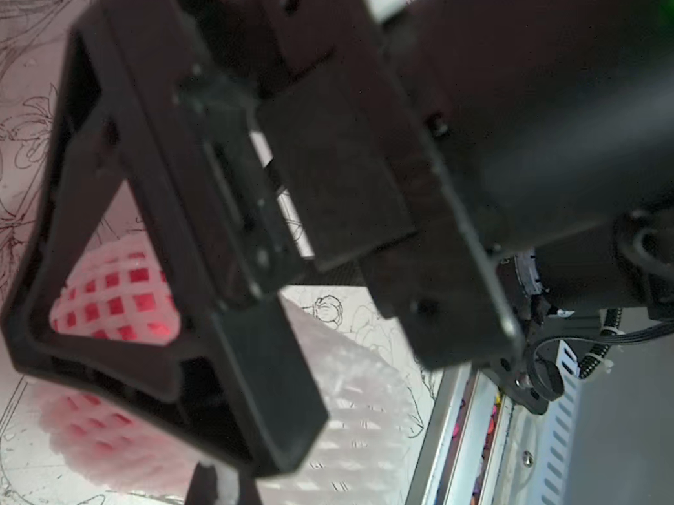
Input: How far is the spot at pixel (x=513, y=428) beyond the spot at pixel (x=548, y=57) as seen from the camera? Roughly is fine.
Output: 265 mm
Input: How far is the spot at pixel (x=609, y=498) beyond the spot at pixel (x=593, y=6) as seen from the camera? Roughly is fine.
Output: 326 mm
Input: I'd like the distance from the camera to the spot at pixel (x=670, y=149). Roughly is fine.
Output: 84 mm
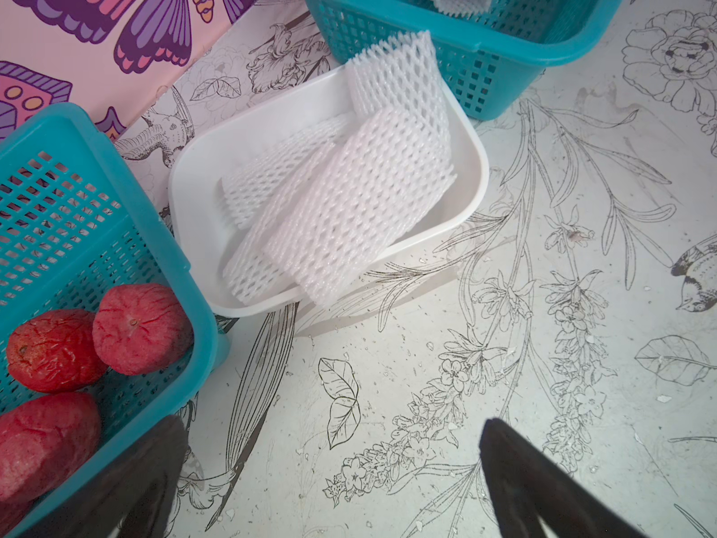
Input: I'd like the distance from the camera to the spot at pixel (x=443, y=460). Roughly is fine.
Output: 237 mm
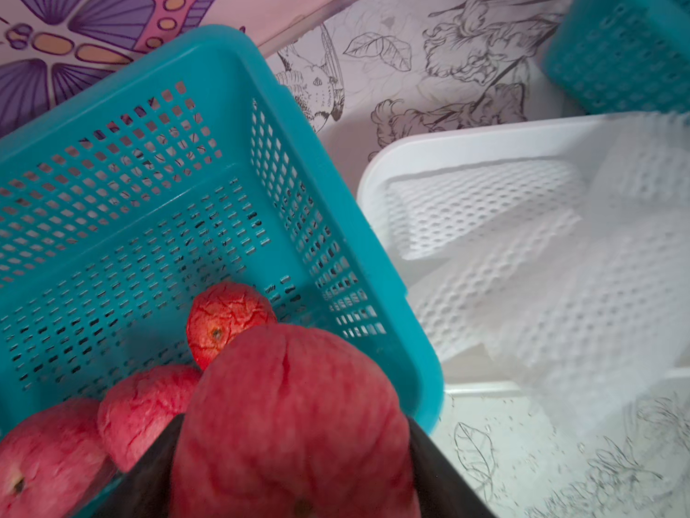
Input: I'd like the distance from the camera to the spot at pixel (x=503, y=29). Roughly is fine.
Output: 326 mm
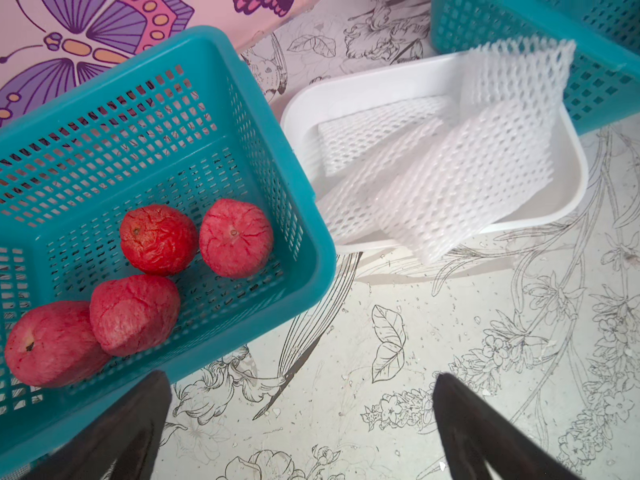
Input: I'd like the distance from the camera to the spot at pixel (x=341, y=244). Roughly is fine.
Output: 228 mm
